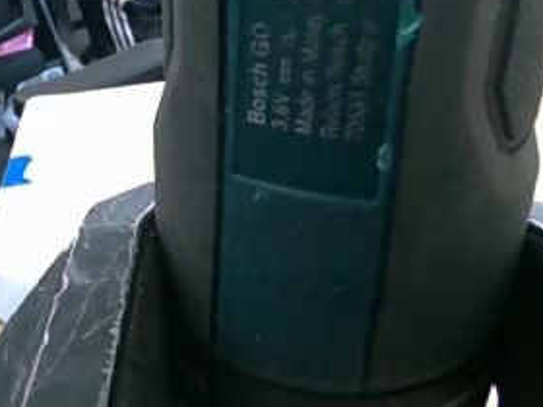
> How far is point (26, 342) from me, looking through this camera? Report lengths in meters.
About 0.065 m.
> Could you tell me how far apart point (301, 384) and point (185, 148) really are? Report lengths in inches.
About 1.0 in, straight-line.
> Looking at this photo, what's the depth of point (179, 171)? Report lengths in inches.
The camera is 2.7 in from point (179, 171).
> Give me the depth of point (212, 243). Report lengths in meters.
Estimated at 0.069 m.
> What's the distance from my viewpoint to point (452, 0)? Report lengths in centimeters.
Its depth is about 5.6 cm.
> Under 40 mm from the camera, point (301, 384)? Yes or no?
no
